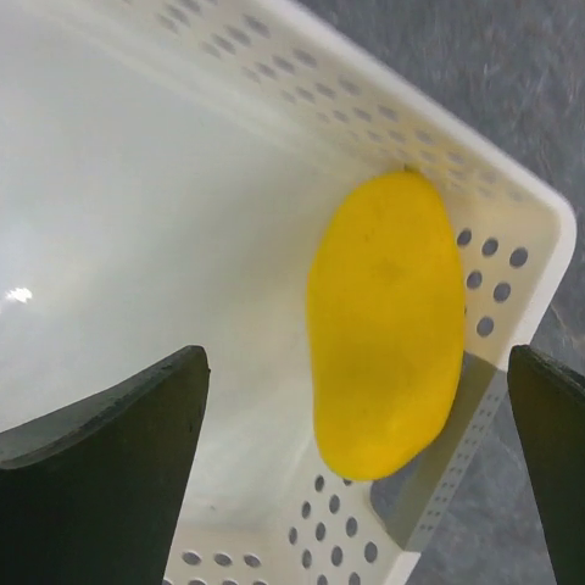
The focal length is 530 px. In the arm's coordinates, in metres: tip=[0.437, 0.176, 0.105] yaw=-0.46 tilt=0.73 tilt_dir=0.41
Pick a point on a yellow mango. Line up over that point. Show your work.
Yellow mango: pixel (385, 274)
Spot straight below the gripper: (252, 270)
Error right in the image ~ 0.028 m
Error up in the image ~ 0.011 m
Image right, in the arm's axes = (cos(yaw), sin(yaw)) = (cos(-0.46), sin(-0.46)) = (0.896, -0.444)
Image up, in the arm's axes = (-sin(yaw), cos(yaw)) = (0.444, 0.896)
Move = error right * image right + error up * image up = 0.028 * (0.896, -0.444) + 0.011 * (0.444, 0.896) = (0.030, -0.003) m
Target = tip + move = (0.437, 0.176) + (0.030, -0.003) = (0.467, 0.173) m
Length of the move = sqrt(0.030**2 + (-0.003)**2) = 0.030 m
Lined up before the move (within 0.02 m)? 0.030 >= 0.02, so no
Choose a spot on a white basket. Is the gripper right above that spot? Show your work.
White basket: pixel (112, 149)
Spot straight below the gripper: (252, 270)
Error right in the image ~ -0.047 m
Error up in the image ~ 0.052 m
Image right, in the arm's axes = (cos(yaw), sin(yaw)) = (cos(-0.46), sin(-0.46)) = (0.896, -0.444)
Image up, in the arm's axes = (-sin(yaw), cos(yaw)) = (0.444, 0.896)
Move = error right * image right + error up * image up = -0.047 * (0.896, -0.444) + 0.052 * (0.444, 0.896) = (-0.019, 0.067) m
Target = tip + move = (0.437, 0.176) + (-0.019, 0.067) = (0.418, 0.243) m
Length of the move = sqrt((-0.019)**2 + 0.067**2) = 0.070 m
Lined up (within 0.02 m)? 0.070 >= 0.02, so no
